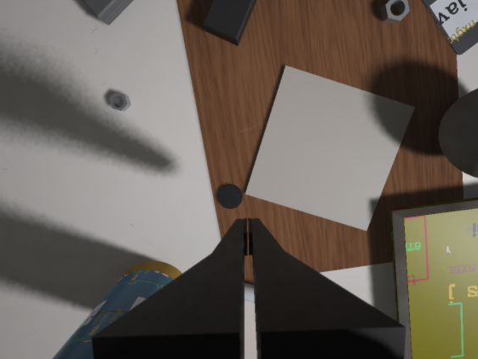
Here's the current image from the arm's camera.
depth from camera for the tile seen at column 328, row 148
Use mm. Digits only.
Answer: 218
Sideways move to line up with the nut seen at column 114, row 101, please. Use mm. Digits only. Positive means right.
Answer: -105
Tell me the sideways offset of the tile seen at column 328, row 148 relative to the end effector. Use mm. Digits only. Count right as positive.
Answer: 66
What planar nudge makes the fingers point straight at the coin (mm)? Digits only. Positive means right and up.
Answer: [-14, 5]
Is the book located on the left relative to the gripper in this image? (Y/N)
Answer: N
